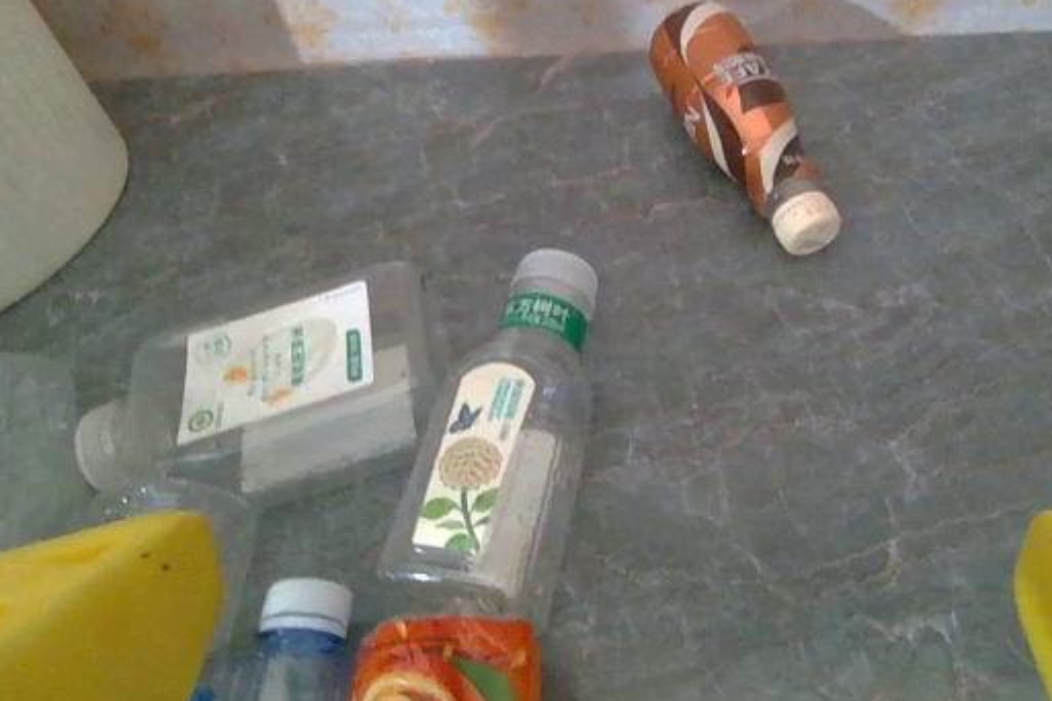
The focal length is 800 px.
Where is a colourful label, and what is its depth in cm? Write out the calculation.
Pixel: (495, 392)
Edge pixels: (444, 547), (503, 364)
Span in the image = √((503 − 444)² + (547 − 364)²) = 192 px
Physical span ≈ 7.5 cm
Depth = focal length × physical span ÷ span in the image = 800 × 7.5 ÷ 192 = 31.2 cm
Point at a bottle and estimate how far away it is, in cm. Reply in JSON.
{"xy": [480, 521], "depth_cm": 28.7}
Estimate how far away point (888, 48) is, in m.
0.522
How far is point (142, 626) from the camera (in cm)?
7.9
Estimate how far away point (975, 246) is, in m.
0.407
